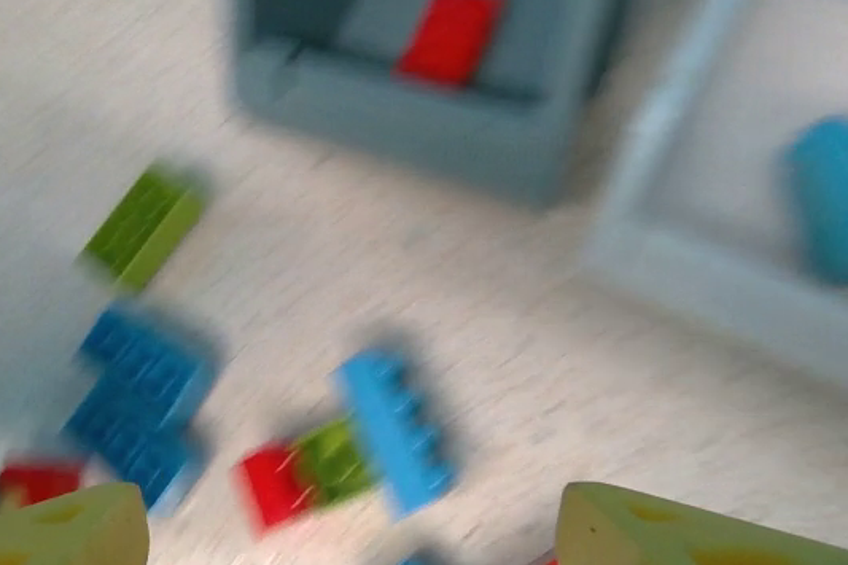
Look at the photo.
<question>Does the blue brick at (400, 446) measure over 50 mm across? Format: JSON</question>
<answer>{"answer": false}</answer>
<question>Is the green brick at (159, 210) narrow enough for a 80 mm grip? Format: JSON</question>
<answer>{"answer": true}</answer>
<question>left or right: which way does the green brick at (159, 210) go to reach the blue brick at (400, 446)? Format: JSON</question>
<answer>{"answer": "right"}</answer>
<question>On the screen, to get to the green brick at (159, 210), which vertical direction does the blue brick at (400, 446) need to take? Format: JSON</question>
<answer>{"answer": "up"}</answer>
